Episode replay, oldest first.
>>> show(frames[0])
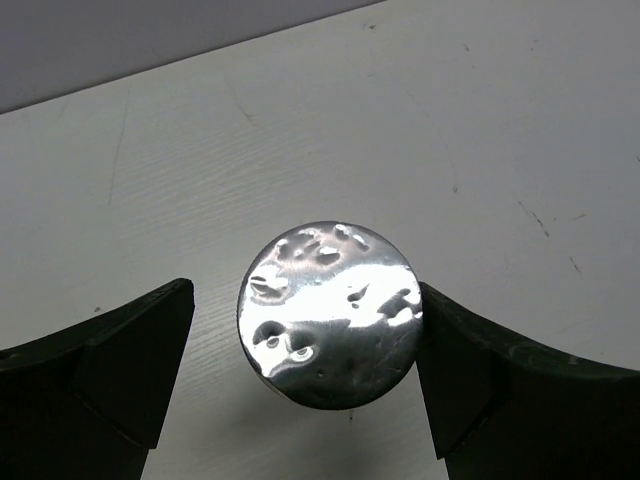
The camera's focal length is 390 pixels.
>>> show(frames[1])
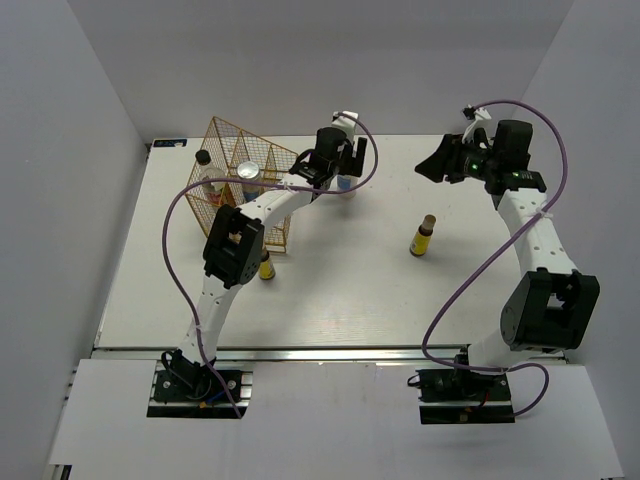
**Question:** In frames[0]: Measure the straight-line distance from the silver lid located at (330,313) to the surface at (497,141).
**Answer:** Roughly 26cm.

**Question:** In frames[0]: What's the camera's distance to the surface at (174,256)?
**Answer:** The depth is 27cm.

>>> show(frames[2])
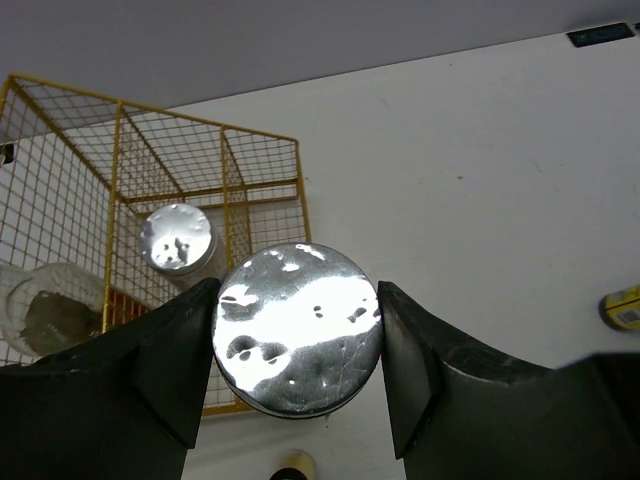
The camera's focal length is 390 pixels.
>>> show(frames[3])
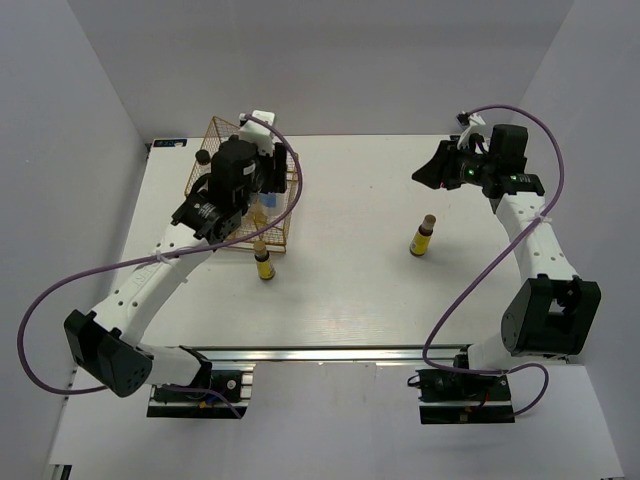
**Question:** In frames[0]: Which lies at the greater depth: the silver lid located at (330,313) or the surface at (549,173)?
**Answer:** It would be the surface at (549,173).

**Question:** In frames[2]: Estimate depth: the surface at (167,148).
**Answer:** Somewhere near 55cm.

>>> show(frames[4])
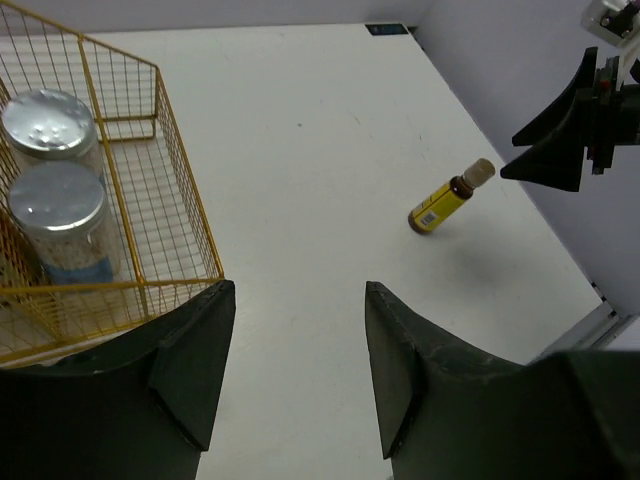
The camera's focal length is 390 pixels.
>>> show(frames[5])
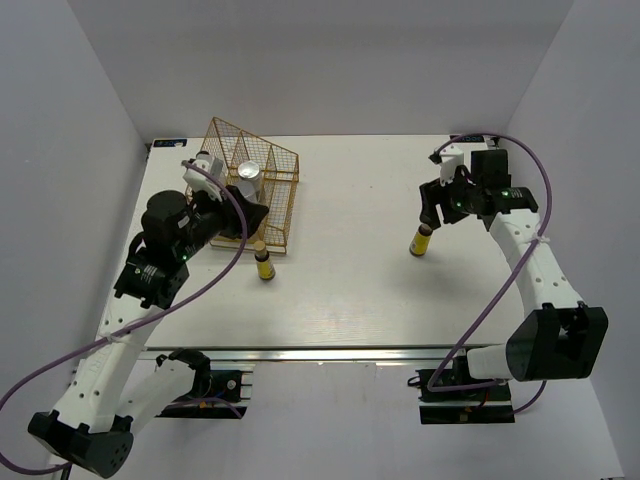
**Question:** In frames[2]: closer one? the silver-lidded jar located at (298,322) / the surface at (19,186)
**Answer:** The silver-lidded jar located at (298,322) is in front.

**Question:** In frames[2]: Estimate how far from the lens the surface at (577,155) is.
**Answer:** I'd say 54cm.

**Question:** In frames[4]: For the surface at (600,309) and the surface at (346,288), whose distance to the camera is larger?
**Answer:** The more distant is the surface at (600,309).

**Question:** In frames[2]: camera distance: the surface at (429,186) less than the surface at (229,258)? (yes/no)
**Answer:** no

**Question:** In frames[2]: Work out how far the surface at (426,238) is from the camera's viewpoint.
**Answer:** The depth is 50cm.

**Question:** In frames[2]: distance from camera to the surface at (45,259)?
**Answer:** That's 49cm.

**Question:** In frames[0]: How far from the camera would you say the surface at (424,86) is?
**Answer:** Close to 32cm.

